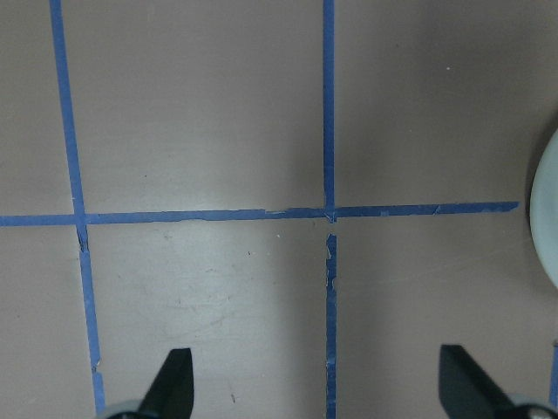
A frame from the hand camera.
Question: From where this photo was taken, how far away is the point at (x=81, y=239)?
A. 62.8 centimetres
B. 38.5 centimetres
Answer: B

Question: does the point at (x=443, y=374) exceed 31 centimetres in distance from the camera
A. Yes
B. No
Answer: B

Question: What distance separates the point at (x=416, y=61) from the camera?
A. 36.5 centimetres
B. 25.7 centimetres
Answer: A

